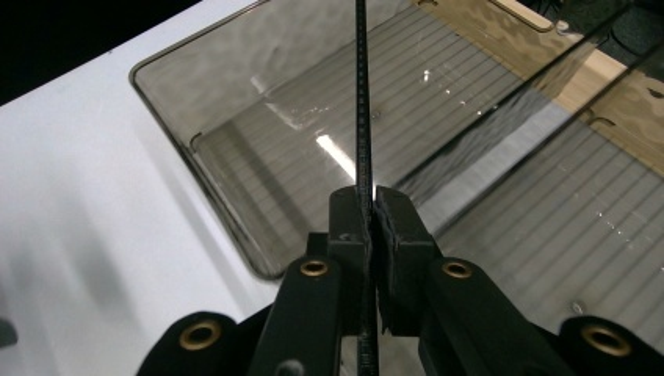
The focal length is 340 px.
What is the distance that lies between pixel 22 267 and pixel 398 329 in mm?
284

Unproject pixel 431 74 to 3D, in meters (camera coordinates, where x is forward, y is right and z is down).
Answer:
(0.276, 0.081, -0.092)

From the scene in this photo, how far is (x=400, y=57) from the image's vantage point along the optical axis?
286 millimetres

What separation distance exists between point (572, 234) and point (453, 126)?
0.345 ft

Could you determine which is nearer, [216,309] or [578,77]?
[216,309]

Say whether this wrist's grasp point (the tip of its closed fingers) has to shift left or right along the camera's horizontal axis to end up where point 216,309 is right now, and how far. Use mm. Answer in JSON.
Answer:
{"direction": "left", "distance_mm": 81}

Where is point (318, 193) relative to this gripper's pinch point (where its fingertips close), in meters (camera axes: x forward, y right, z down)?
(0.128, -0.018, -0.003)

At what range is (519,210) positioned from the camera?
0.730ft

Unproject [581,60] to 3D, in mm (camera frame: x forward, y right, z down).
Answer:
(222, 164, -84)

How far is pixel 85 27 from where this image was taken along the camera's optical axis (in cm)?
34.1

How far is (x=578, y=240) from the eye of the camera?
21.2 cm

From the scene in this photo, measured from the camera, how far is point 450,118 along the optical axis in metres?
0.26

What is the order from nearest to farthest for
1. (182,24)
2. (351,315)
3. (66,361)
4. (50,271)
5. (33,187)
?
(351,315), (66,361), (50,271), (33,187), (182,24)

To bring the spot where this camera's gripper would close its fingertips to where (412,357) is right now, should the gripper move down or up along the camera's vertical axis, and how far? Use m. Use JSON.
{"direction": "down", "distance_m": 0.090}

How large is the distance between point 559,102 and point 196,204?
0.920 feet

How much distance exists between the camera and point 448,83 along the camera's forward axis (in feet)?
0.89

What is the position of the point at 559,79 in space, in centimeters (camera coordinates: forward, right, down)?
(21.7, 14.7, -7.0)

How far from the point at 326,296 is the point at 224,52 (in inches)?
8.46

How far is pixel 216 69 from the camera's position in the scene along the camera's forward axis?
0.773ft

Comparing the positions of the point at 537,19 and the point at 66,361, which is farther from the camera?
the point at 537,19

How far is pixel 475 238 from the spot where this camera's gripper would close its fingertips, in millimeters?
137

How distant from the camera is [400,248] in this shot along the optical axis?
0.07m

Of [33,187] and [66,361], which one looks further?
[33,187]

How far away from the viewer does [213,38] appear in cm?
21.7

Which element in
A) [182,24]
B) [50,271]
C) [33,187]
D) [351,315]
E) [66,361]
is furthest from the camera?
[182,24]

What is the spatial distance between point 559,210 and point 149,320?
0.897ft

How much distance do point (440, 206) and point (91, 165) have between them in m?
0.27
